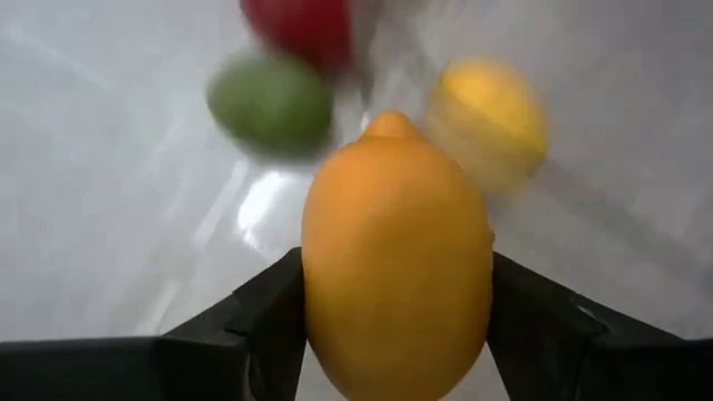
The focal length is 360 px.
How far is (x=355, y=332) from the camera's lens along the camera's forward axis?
7.4cm

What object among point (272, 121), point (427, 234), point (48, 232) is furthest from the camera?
point (48, 232)

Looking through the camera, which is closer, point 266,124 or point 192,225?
point 266,124

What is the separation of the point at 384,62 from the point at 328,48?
4.7cm

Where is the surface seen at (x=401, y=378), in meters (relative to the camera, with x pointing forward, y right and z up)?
(0.076, 0.009, -0.037)

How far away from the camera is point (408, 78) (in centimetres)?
22.1

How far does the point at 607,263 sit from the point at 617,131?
0.280ft

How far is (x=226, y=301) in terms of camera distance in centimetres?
7.1

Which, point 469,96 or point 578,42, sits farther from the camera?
point 578,42

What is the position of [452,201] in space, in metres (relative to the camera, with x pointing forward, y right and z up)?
(0.079, 0.020, 0.001)

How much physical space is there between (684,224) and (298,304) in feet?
0.861

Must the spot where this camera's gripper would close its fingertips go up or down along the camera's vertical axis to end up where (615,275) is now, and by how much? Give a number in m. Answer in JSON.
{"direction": "down", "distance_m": 0.024}

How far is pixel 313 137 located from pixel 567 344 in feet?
0.481

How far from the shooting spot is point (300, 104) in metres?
0.168

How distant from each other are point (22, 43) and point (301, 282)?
26.7 centimetres

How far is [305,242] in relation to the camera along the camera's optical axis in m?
0.087

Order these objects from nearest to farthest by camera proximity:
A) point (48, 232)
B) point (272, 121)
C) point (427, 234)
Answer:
point (427, 234), point (272, 121), point (48, 232)

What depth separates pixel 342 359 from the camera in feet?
0.252

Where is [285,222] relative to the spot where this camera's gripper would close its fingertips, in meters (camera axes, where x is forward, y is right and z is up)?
(0.099, -0.053, 0.009)

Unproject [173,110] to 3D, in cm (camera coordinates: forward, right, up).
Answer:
(22.6, -11.8, 5.9)

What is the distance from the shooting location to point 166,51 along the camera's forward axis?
0.754 ft

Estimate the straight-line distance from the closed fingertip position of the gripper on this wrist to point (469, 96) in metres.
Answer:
0.105

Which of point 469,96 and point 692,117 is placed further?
point 692,117

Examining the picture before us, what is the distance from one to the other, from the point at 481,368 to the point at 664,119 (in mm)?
201

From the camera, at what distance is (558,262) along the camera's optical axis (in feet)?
0.704

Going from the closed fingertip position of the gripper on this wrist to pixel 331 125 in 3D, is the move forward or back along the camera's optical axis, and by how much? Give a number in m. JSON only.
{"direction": "forward", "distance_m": 0.083}

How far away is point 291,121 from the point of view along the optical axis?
0.554 feet
